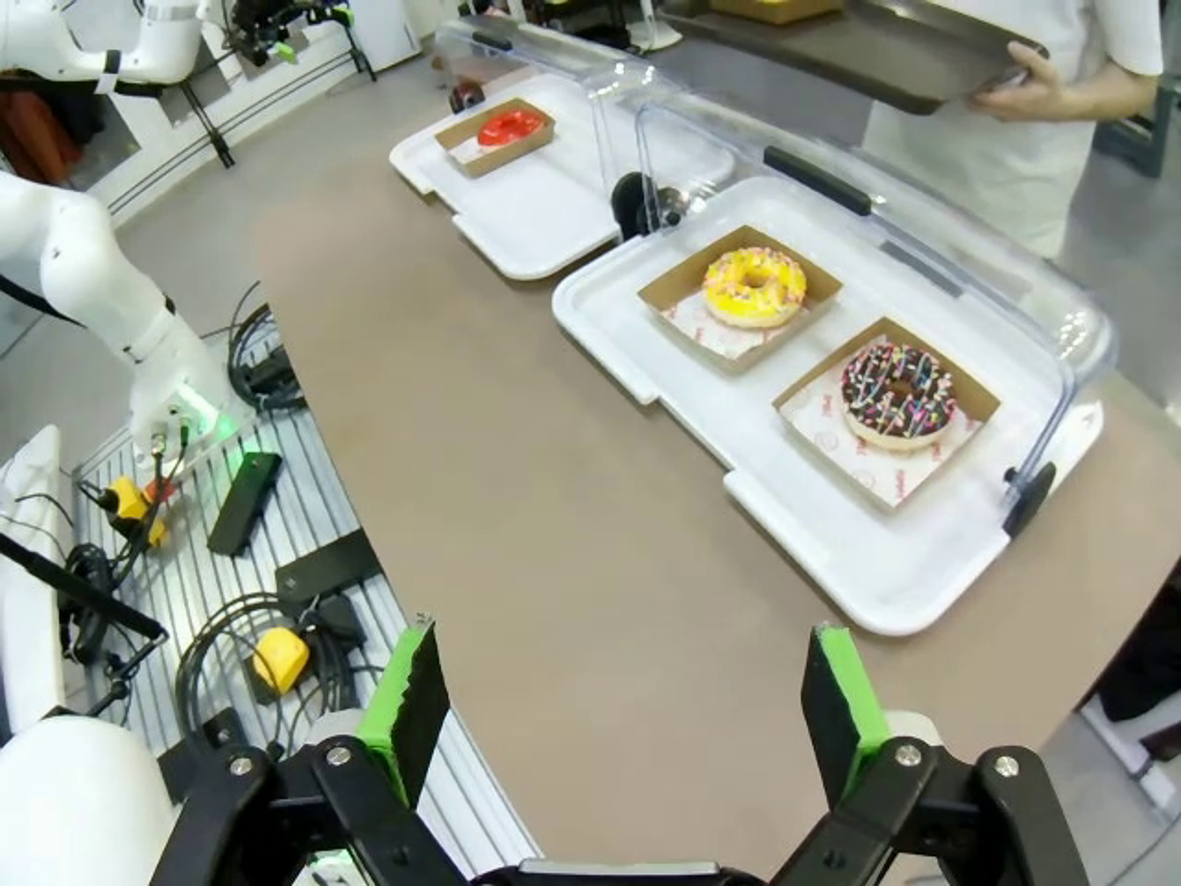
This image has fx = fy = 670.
Would a 12 centimetres slot accommodate the yellow donut at 757,287 widthwise? Write 1 for yes and 0 for no.

1

Could you estimate how far the sprinkled donut at 895,388 is from the camera? Answer in centimetres.

Roughly 48.0 centimetres.

which of the yellow donut at 757,287 and the tray at 895,567 does the camera see from farther away

The yellow donut.

I want to know how far the sprinkled donut at 895,388 is from the yellow donut at 757,287. Answer in centimetres.

Roughly 17.3 centimetres.

